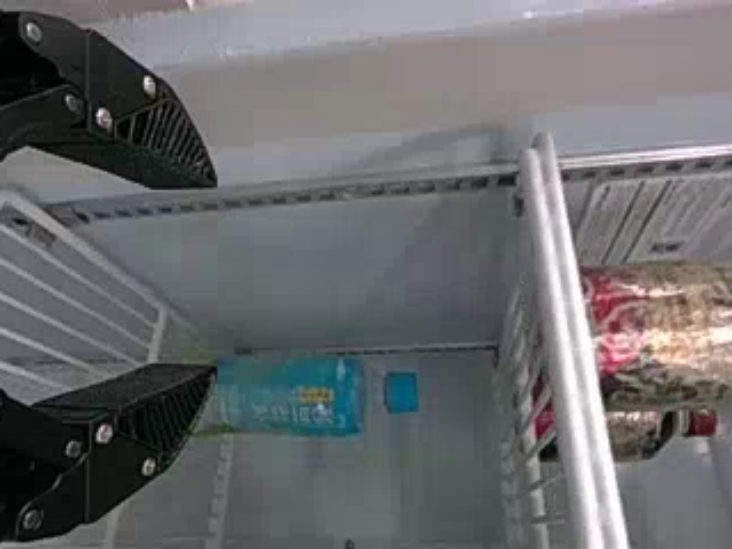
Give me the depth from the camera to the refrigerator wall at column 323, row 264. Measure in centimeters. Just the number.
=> 35.6
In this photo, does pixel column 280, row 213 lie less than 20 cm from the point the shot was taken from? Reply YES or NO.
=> NO.
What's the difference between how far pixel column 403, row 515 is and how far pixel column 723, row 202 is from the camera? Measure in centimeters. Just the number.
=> 20.9
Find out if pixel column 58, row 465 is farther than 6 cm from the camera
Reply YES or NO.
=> YES.
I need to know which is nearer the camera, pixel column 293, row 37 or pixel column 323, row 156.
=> pixel column 293, row 37
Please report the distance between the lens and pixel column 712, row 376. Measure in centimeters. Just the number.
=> 19.1
